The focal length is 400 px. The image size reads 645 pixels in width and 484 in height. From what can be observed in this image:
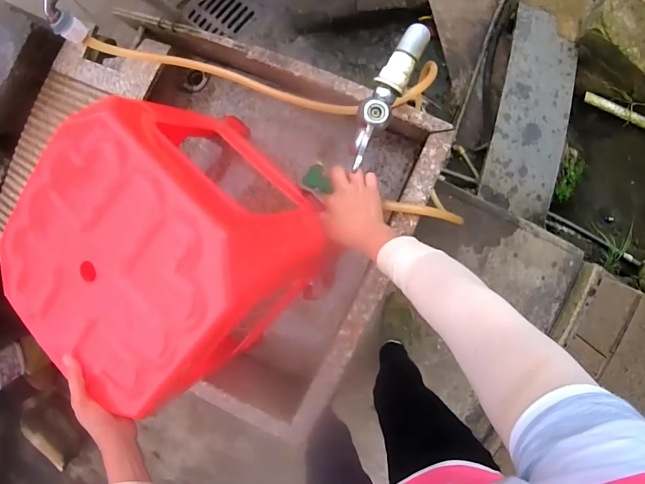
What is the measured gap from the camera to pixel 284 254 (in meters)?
0.462

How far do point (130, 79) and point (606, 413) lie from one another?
2.663 feet

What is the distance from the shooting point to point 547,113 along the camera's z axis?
4.041ft

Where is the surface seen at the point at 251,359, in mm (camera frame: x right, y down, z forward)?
(-154, 258, 846)

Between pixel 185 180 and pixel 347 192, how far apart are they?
0.823 feet

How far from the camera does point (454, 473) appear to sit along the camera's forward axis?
17.30 inches

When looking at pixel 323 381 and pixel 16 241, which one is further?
pixel 323 381

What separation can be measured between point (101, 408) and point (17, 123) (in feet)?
2.181

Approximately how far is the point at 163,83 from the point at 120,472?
78.4cm

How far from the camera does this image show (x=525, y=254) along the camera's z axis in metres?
1.122

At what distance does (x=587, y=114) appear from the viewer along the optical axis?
4.244 ft

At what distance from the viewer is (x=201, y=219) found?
350mm

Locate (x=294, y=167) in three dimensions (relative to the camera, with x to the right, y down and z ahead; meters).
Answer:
(-0.057, -0.151, 0.810)

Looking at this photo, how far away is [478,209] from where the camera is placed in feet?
3.692

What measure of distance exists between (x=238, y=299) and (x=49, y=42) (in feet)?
2.399

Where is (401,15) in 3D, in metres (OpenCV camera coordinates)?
(0.339, -0.974, 1.517)

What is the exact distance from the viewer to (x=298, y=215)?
564mm

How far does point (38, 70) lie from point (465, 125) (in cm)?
142.0

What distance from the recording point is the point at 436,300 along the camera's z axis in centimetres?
36.9
